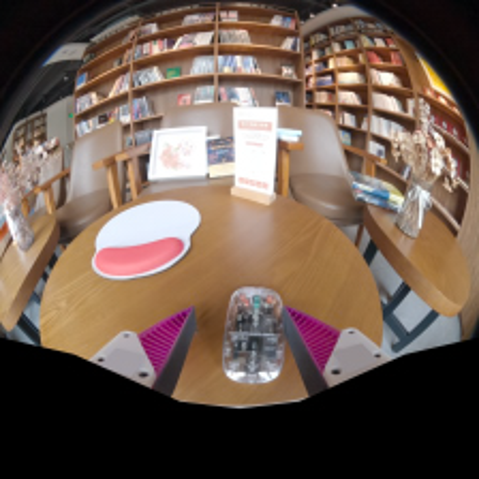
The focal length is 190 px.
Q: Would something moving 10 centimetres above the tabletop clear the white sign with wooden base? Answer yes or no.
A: no
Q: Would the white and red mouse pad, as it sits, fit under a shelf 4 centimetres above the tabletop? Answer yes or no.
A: yes
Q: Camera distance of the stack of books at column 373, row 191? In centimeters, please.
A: 45.8
